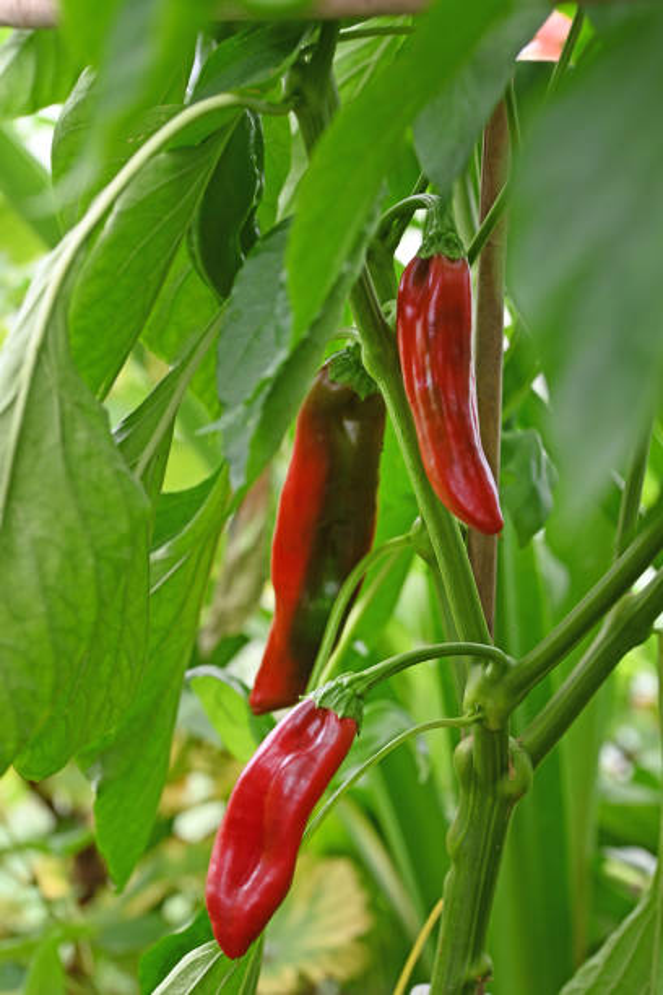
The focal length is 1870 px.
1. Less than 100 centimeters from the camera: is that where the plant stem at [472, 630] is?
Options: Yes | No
Yes
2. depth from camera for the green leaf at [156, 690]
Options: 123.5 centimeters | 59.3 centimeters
59.3 centimeters
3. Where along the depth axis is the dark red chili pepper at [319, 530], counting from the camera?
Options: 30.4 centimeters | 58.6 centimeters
58.6 centimeters
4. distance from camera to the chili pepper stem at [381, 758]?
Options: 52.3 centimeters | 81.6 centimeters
52.3 centimeters
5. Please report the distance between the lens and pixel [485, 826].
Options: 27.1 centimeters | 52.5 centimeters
52.5 centimeters
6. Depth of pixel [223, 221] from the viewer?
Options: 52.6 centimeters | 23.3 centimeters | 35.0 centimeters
52.6 centimeters
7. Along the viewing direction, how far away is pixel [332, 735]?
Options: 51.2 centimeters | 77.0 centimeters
51.2 centimeters
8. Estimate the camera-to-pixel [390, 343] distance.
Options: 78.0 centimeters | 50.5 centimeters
50.5 centimeters
